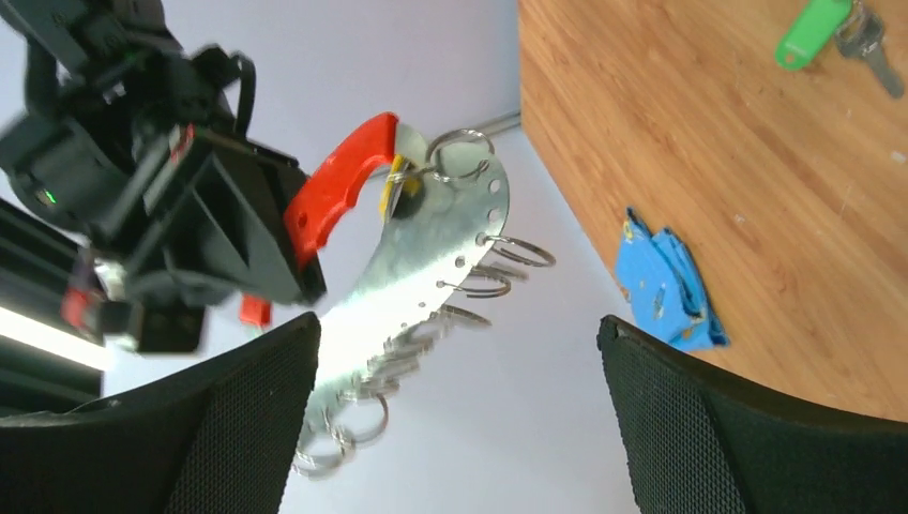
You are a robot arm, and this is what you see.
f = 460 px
Relative to the hand, does the yellow key seen at (399,180) fall on the left or right?
left

Is the gripper going to be short of the green key seen at (815,30) even after moving 50 cm in the direction it points?
no

How far laterally do the gripper fingers have to travel to be aligned with the green key seen at (815,30) in cm?
right: 20.9 cm

What is the remaining forward travel for the fingers to reach the yellow key seen at (399,180) in cm?
4.4 cm

